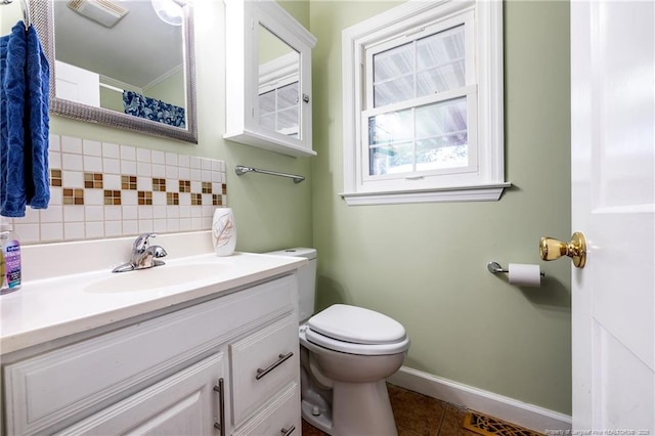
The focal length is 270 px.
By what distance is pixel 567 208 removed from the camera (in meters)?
1.11

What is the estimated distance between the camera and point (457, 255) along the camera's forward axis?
133 centimetres

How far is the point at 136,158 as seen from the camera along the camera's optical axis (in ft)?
3.07

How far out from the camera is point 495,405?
125 centimetres

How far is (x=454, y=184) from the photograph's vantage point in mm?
1339

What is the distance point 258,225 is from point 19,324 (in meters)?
1.00

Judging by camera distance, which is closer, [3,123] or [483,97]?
[3,123]

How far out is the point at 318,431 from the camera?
3.95 feet

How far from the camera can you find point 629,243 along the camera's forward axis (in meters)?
0.34

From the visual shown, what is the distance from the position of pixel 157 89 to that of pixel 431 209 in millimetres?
1324

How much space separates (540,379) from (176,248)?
1.63 metres

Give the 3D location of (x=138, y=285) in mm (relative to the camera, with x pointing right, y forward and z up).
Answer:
(-565, 801, -201)

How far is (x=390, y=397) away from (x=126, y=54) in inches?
75.2

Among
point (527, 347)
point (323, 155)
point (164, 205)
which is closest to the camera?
point (164, 205)

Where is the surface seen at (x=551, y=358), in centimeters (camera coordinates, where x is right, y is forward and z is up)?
(96, 115, -61)

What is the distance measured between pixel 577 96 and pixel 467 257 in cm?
93

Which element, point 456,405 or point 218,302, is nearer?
point 218,302

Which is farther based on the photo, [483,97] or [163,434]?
[483,97]

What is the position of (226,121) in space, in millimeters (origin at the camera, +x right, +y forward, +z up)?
(-465, 1233, 446)

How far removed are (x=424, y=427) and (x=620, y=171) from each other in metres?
1.31

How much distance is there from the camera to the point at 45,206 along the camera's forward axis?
644 mm

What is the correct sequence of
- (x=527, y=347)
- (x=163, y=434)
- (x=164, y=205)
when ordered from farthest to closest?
(x=527, y=347), (x=164, y=205), (x=163, y=434)

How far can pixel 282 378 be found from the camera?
0.85 metres
